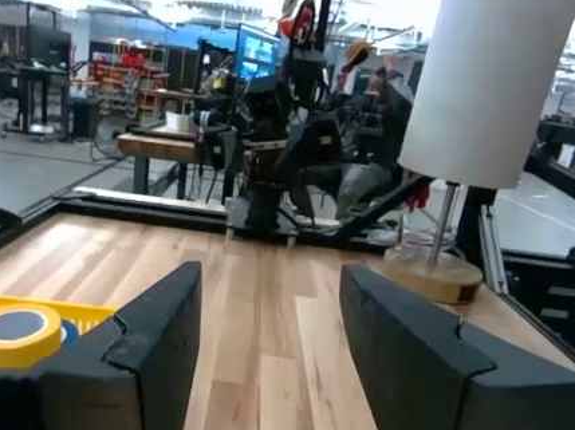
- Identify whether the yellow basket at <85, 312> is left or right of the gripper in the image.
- The yellow basket at <85, 312>? left.
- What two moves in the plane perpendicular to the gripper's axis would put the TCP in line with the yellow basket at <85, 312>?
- Shift 13.9 centimetres left and 14.9 centimetres down.
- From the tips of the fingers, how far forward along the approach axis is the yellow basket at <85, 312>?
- 22.2 centimetres ahead.
